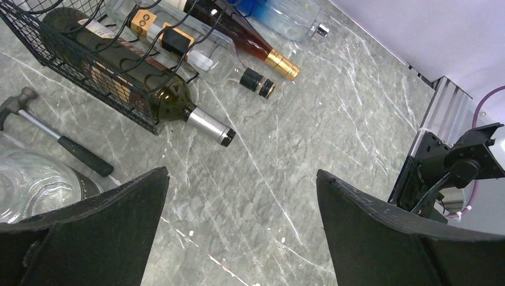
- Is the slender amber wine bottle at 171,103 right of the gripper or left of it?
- Left.
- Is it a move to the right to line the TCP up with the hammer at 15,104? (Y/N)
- N.
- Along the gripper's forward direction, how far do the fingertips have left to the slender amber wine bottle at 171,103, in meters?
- 0.184m.
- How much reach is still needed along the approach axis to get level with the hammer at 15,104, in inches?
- 6.9in.
